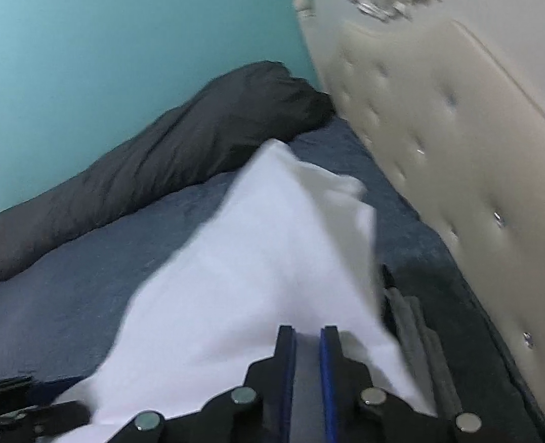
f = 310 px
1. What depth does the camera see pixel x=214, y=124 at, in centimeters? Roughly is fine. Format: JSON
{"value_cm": 90}
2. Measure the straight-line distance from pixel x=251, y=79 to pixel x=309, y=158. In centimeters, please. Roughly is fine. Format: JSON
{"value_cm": 32}
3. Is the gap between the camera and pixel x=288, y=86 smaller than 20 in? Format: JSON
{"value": false}
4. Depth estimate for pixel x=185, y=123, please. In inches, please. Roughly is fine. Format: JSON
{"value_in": 37}
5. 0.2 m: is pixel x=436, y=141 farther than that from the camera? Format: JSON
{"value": true}
